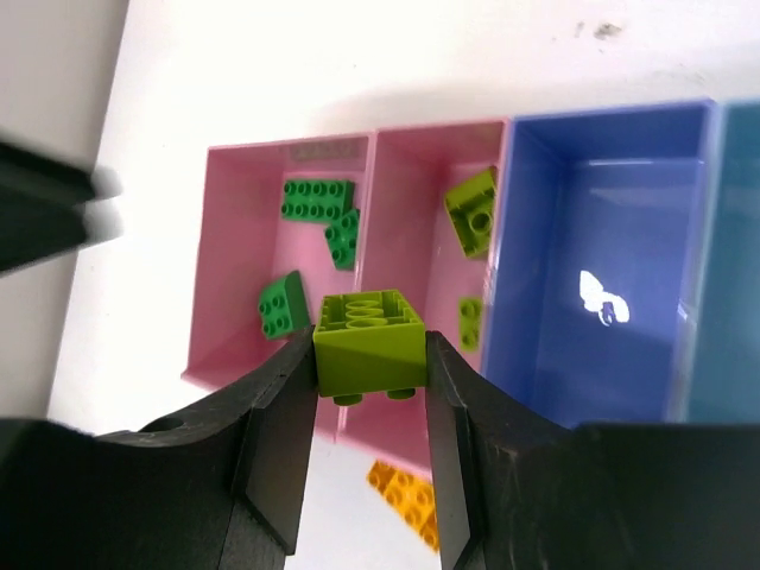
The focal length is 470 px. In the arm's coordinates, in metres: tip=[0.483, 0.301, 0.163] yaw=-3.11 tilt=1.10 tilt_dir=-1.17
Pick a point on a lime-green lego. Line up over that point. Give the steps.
Lime-green lego: pixel (371, 344)
Spot straight below the gripper: (372, 341)
Gap right in the image ~ 0.011 m
Gap up in the image ~ 0.000 m
Image right, in the arm's axes = (cos(yaw), sin(yaw)) = (cos(-3.11), sin(-3.11)) = (-1.000, -0.032)
Image up, in the arm's axes = (-sin(yaw), cos(yaw)) = (0.032, -1.000)
Move = gap right * image right + gap up * image up = 0.011 * (-1.000, -0.032) + 0.000 * (0.032, -1.000) = (-0.011, 0.000) m
Target = tip + move = (0.483, 0.301) + (-0.011, 0.000) = (0.472, 0.301) m
Length of the move = sqrt((-0.011)**2 + 0.000**2) = 0.011 m
Lined up to begin with (within 0.02 m)? 0.011 < 0.02, so yes
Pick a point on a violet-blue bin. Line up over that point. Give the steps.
Violet-blue bin: pixel (594, 214)
Spot straight below the gripper: (372, 341)
Gap right in the image ~ 0.040 m
Gap up in the image ~ 0.065 m
Image right, in the arm's axes = (cos(yaw), sin(yaw)) = (cos(-3.11), sin(-3.11)) = (-1.000, -0.032)
Image up, in the arm's axes = (-sin(yaw), cos(yaw)) = (0.032, -1.000)
Move = gap right * image right + gap up * image up = 0.040 * (-1.000, -0.032) + 0.065 * (0.032, -1.000) = (-0.038, -0.066) m
Target = tip + move = (0.483, 0.301) + (-0.038, -0.066) = (0.445, 0.235) m
Length of the move = sqrt((-0.038)**2 + (-0.066)**2) = 0.076 m
Lined up to begin with (within 0.02 m)? 0.076 >= 0.02, so no
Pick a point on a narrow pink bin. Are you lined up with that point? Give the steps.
Narrow pink bin: pixel (410, 202)
Spot straight below the gripper: (372, 341)
Gap right in the image ~ -0.054 m, after correcting for the viewing angle (in raw pixels, the point is right of the landing spot)
Gap up in the image ~ 0.079 m
Image right, in the arm's axes = (cos(yaw), sin(yaw)) = (cos(-3.11), sin(-3.11)) = (-1.000, -0.032)
Image up, in the arm's axes = (-sin(yaw), cos(yaw)) = (0.032, -1.000)
Move = gap right * image right + gap up * image up = -0.054 * (-1.000, -0.032) + 0.079 * (0.032, -1.000) = (0.057, -0.077) m
Target = tip + move = (0.483, 0.301) + (0.057, -0.077) = (0.540, 0.224) m
Length of the move = sqrt(0.057**2 + (-0.077)**2) = 0.096 m
Lined up (within 0.02 m)? 0.096 >= 0.02, so no
